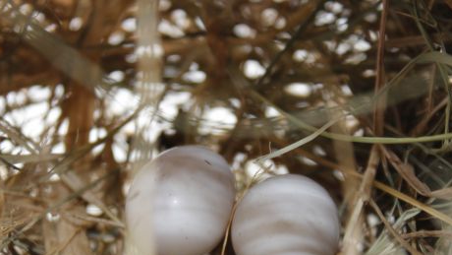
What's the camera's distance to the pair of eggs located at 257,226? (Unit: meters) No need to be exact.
0.12
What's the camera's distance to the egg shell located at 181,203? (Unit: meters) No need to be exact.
0.12
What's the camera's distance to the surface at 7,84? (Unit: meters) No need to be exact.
0.15
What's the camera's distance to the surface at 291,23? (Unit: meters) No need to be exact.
0.15
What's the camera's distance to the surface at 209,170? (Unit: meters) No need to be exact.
0.13
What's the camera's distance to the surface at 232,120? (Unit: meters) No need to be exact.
0.15
